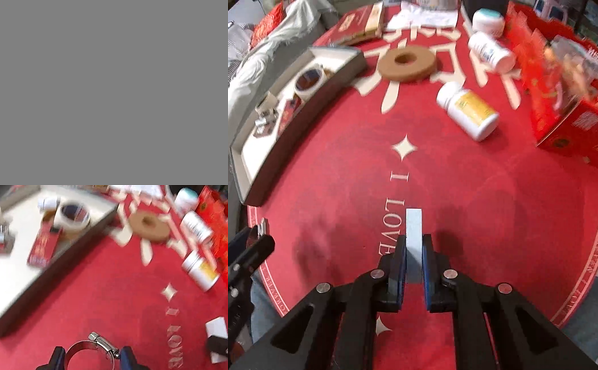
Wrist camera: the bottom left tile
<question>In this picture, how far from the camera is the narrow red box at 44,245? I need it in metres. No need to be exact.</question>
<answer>0.23</answer>
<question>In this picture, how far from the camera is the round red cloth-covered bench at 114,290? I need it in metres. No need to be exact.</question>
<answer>0.23</answer>
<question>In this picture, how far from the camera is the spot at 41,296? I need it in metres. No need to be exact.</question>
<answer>0.21</answer>
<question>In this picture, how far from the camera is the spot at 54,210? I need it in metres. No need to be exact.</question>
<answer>0.28</answer>
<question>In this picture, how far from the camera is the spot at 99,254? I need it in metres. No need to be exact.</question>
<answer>0.27</answer>
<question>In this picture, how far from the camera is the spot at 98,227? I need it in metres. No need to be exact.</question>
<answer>0.27</answer>
